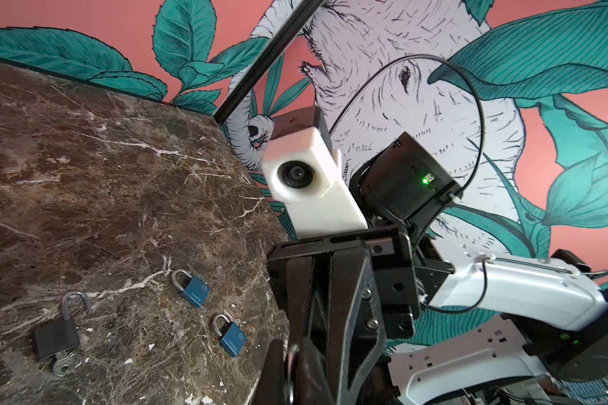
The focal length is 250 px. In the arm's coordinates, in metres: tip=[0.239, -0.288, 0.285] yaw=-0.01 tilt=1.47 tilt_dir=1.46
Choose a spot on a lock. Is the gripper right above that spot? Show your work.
Lock: pixel (56, 340)
Going straight down, the gripper lands at: (287, 353)
Error right in the image ≈ -0.062 m
Error up in the image ≈ 0.085 m
Image right, in the arm's axes = (cos(yaw), sin(yaw)) = (cos(-0.01), sin(-0.01)) = (1.000, -0.010)
Image up, in the arm's axes = (-sin(yaw), cos(yaw)) = (0.010, 1.000)
Move = error right × image right + error up × image up = -0.062 × (1.000, -0.010) + 0.085 × (0.010, 1.000) = (-0.061, 0.086) m
New position = tip + move = (0.239, -0.288) + (-0.061, 0.086) = (0.178, -0.202) m
Distance to move = √((-0.061)² + 0.086²) = 0.105 m
Lined up (within 0.02 m)? 0.105 ≥ 0.02, so no
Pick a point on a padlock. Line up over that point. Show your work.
Padlock: pixel (232, 340)
Going straight down, the gripper lands at: (287, 353)
Error right in the image ≈ 0.135 m (measured parallel to the ground, though from here the point appears left of the landing spot)
Error up in the image ≈ 0.160 m
Image right, in the arm's axes = (cos(yaw), sin(yaw)) = (cos(-0.01), sin(-0.01)) = (1.000, -0.010)
Image up, in the arm's axes = (-sin(yaw), cos(yaw)) = (0.010, 1.000)
Move = error right × image right + error up × image up = 0.135 × (1.000, -0.010) + 0.160 × (0.010, 1.000) = (0.137, 0.159) m
New position = tip + move = (0.239, -0.288) + (0.137, 0.159) = (0.376, -0.129) m
Distance to move = √(0.137² + 0.159²) = 0.210 m
Lined up before moving (within 0.02 m)? 0.210 ≥ 0.02, so no
